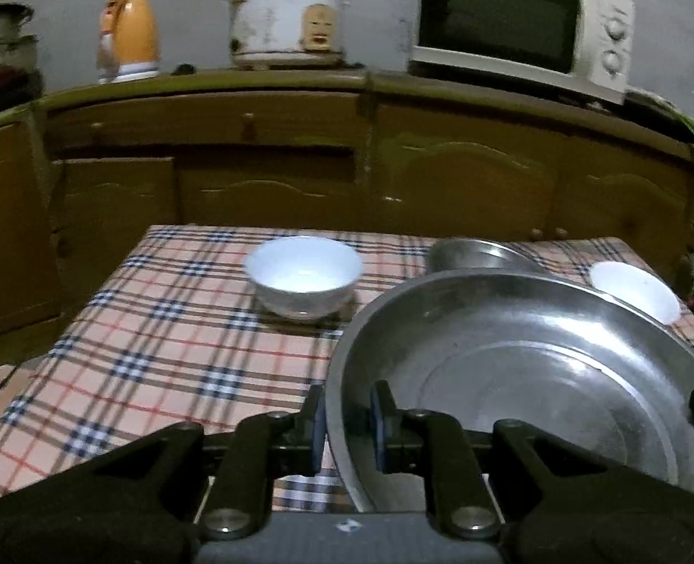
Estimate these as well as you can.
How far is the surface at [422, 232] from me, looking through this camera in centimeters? 79.9
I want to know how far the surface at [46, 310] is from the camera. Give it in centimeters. 92.5
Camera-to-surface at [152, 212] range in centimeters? 82.7
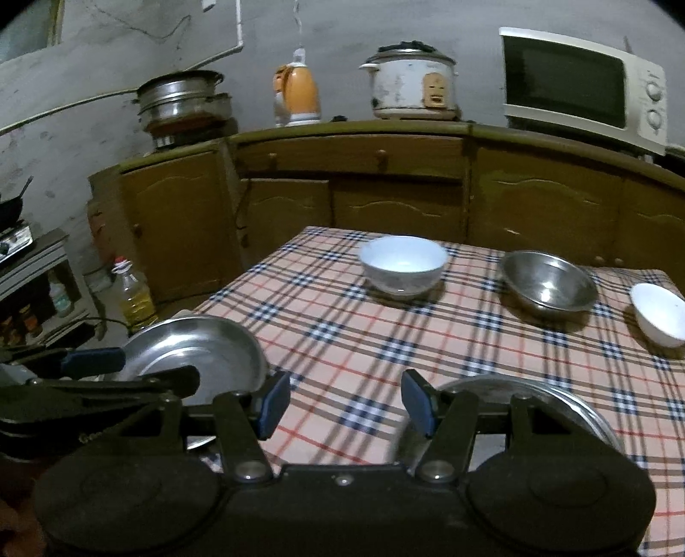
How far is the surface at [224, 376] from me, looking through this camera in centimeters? 34.1
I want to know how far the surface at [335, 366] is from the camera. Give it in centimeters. 35.6
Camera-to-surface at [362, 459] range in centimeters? 25.5
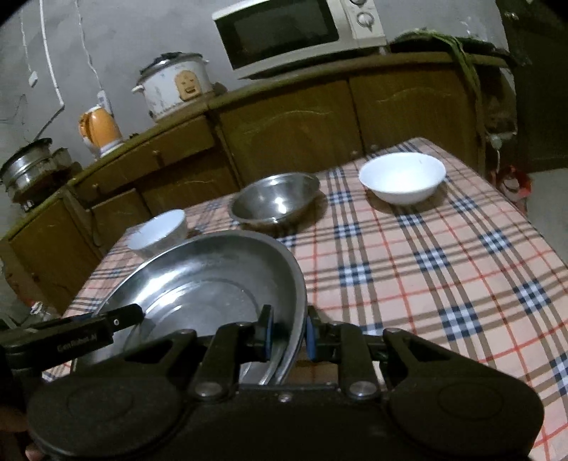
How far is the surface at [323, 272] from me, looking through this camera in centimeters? 33.2
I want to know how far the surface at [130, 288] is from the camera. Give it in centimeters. 21.2
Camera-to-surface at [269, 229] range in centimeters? 44.0
